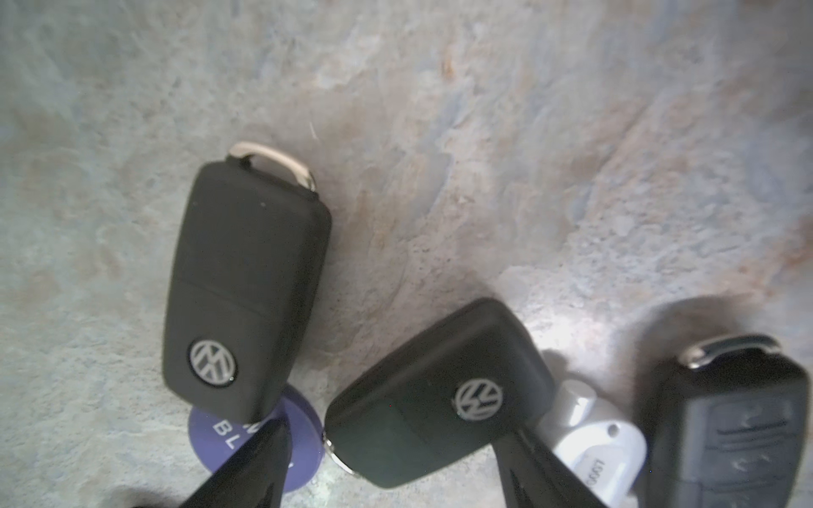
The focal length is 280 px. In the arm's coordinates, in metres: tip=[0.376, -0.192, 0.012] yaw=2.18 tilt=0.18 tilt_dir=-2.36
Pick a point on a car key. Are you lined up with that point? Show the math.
Car key: pixel (439, 396)
Where the gripper would land: (396, 426)
Offset right in the image ≈ 0.012 m
Offset up in the image ≈ 0.026 m
Image right, in the arm's axes = (cos(yaw), sin(yaw)) = (cos(2.18), sin(2.18)) = (-0.572, 0.820)
Image up, in the arm's axes = (-sin(yaw), cos(yaw)) = (-0.820, -0.572)
Move = offset right × image right + offset up × image up = 0.012 × (-0.572, 0.820) + 0.026 × (-0.820, -0.572) = (-0.028, -0.005) m
Goal = tip + move = (0.376, -0.192) + (-0.028, -0.005) = (0.348, -0.197) m
Length of the move = √((-0.028)² + (-0.005)²) = 0.028 m
Lined up (within 0.02 m)? 0.028 ≥ 0.02, so no
